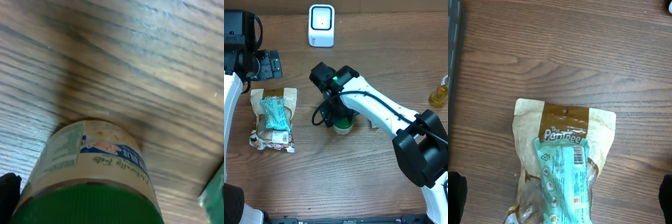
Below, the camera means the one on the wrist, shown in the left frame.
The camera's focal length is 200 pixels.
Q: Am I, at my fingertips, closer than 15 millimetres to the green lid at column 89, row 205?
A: no
